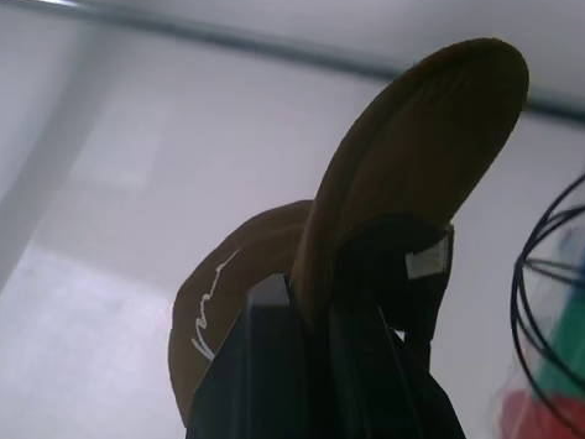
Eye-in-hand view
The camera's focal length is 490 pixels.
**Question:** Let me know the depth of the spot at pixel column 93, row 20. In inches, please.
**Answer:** 38.6 in

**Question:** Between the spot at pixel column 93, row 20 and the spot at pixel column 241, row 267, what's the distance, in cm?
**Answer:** 102.3 cm

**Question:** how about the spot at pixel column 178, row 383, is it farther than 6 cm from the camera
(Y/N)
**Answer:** Y

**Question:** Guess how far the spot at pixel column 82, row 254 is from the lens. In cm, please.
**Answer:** 80.8 cm

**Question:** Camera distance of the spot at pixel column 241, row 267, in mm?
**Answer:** 132 mm

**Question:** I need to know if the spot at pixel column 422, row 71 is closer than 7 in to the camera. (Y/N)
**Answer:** Y

